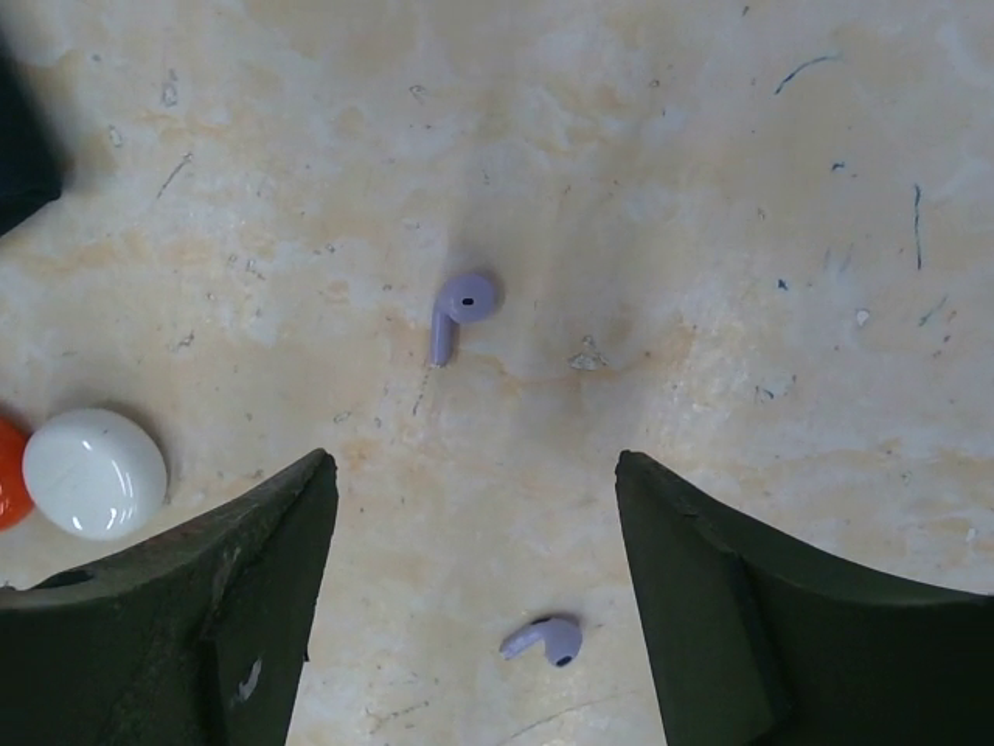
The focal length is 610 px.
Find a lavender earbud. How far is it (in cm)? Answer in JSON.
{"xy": [468, 299], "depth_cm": 18.4}
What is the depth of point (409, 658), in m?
0.241
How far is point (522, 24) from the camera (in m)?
0.170
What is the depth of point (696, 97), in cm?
17.0
